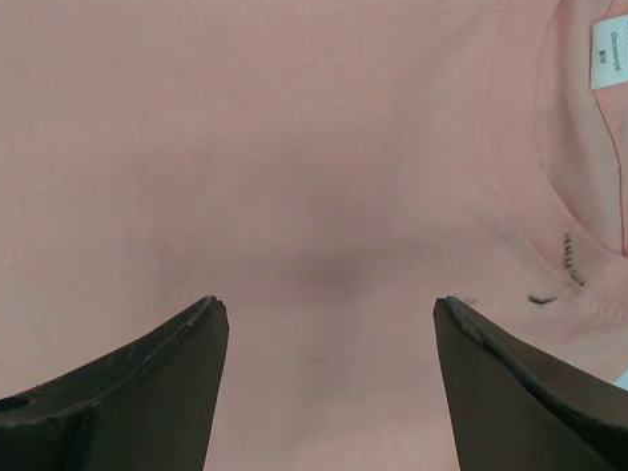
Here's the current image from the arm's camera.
After a pan to centre the white label at pixel (627, 47) that stops halfway, on which side of centre does the white label at pixel (627, 47) remain, left or right?
right
With columns numbered from the left edge, is the column shift that would bring the collar at pixel (570, 184) to the centre negative or positive?
negative
If fog creeps into the image from the top edge, which of the collar at pixel (570, 184) or the white label at pixel (627, 47) is swallowed first?
the white label
